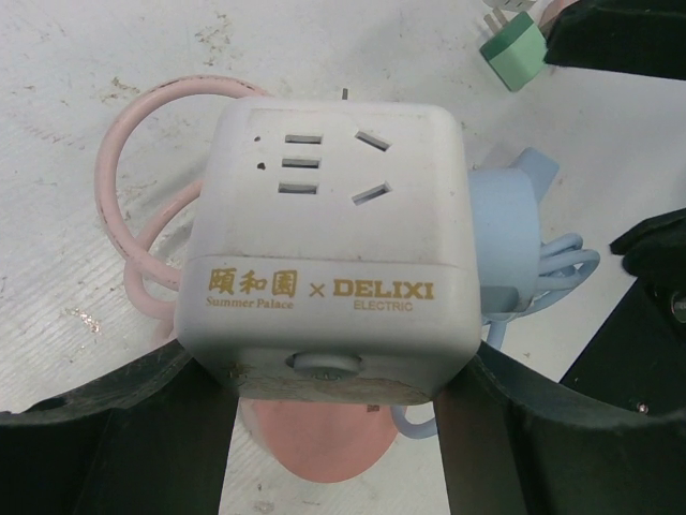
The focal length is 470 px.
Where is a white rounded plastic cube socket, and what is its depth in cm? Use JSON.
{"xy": [327, 315], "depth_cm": 7.8}
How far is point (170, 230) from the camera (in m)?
0.269
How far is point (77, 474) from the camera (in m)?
0.061
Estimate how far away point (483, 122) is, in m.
0.370
